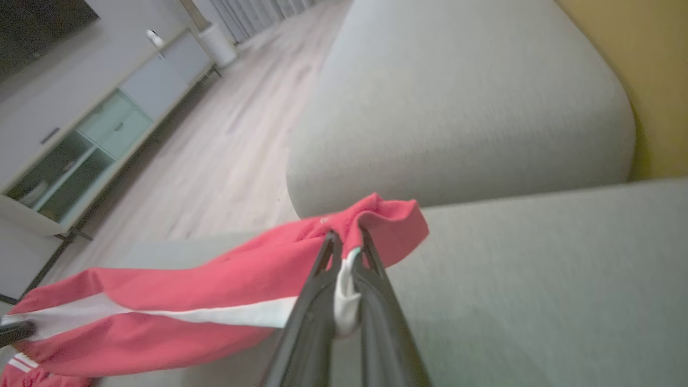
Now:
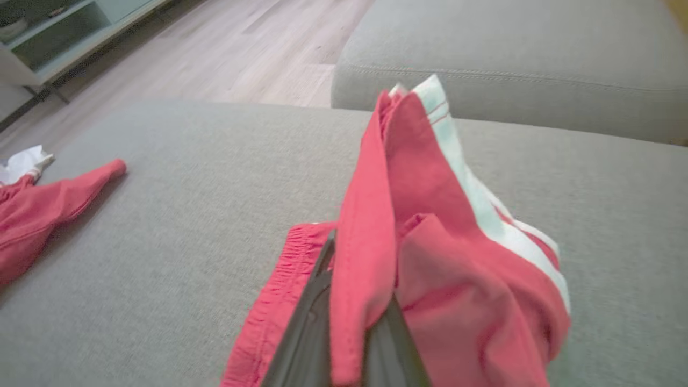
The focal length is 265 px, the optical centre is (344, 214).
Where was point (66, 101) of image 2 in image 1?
[90, 238]
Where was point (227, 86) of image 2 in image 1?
[219, 189]
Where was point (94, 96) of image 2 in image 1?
[113, 227]
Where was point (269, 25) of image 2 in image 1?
[245, 121]
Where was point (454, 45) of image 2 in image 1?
[372, 136]
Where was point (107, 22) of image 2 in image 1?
[112, 160]
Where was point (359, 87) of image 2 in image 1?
[306, 191]
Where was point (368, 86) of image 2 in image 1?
[312, 188]
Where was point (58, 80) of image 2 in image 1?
[82, 220]
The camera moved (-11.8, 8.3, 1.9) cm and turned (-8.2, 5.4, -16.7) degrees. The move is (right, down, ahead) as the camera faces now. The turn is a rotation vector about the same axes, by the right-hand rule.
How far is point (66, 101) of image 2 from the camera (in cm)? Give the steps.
In image 1: (90, 238)
Lens distortion: too large to triangulate
Depth ≈ 145.4 cm
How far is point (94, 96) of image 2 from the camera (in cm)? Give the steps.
In image 1: (113, 227)
Lens distortion: too large to triangulate
Depth ≈ 140.5 cm
